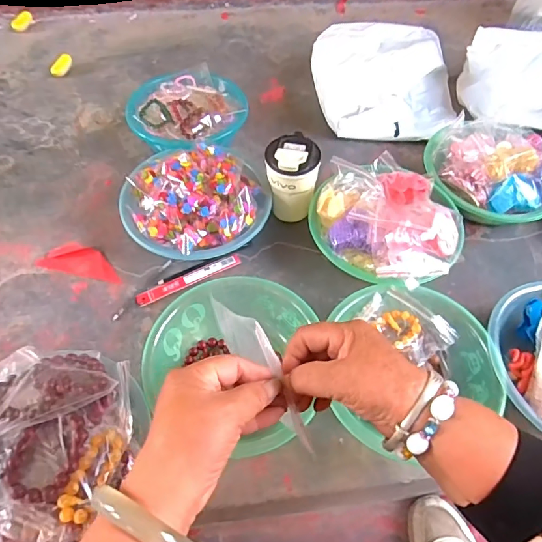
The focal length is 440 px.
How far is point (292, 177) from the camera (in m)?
0.688
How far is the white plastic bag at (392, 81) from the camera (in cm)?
93.3
